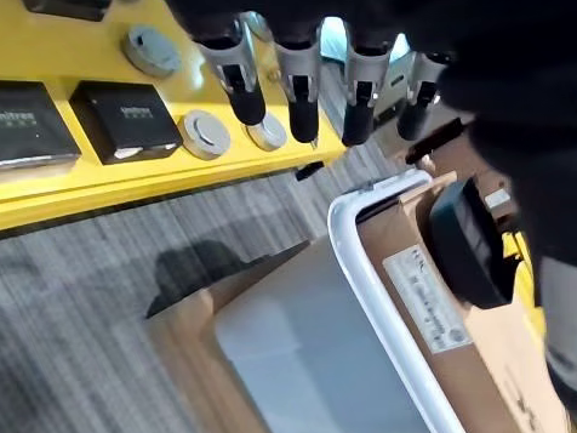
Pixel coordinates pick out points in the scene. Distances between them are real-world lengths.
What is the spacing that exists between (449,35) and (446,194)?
383 mm

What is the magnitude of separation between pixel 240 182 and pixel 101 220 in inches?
14.69

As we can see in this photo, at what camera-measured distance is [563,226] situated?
0.345ft

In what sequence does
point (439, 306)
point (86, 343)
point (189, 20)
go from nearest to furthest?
point (189, 20)
point (439, 306)
point (86, 343)

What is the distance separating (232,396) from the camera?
559 mm

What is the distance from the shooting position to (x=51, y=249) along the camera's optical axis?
2.150 ft

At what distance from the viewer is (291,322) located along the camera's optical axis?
45.6 centimetres

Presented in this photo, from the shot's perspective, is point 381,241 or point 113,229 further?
point 113,229

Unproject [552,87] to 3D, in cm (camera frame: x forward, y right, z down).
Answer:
(7.8, 5.8, -2.8)

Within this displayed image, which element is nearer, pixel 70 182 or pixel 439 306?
pixel 439 306

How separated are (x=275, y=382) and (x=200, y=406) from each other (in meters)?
0.18

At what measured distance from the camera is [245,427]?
0.56m

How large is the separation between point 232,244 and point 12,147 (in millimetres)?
526

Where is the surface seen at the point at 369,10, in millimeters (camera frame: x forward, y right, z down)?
(91, 19, -50)

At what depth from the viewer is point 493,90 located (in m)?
0.09

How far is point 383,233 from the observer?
38.9 centimetres

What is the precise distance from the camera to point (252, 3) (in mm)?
111

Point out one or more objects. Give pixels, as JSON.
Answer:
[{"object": "box", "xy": [377, 280]}, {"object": "carpet", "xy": [61, 315]}]
